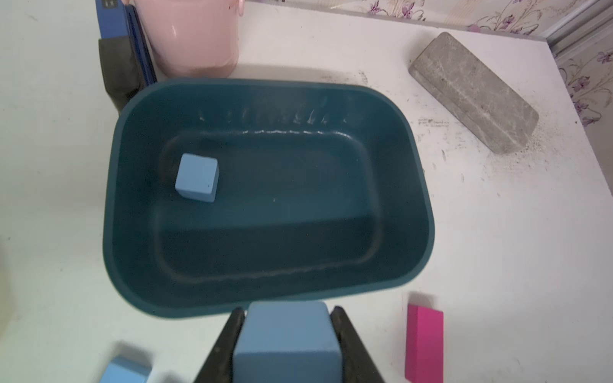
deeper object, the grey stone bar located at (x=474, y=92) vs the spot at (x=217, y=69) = The grey stone bar located at (x=474, y=92)
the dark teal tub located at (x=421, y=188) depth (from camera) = 231 millimeters
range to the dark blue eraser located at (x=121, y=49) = 198 millimeters
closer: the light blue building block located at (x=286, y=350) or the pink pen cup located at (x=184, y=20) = The light blue building block
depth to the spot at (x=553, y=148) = 381 millimeters
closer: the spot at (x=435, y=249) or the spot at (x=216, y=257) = The spot at (x=216, y=257)
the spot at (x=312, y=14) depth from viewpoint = 332 millimeters
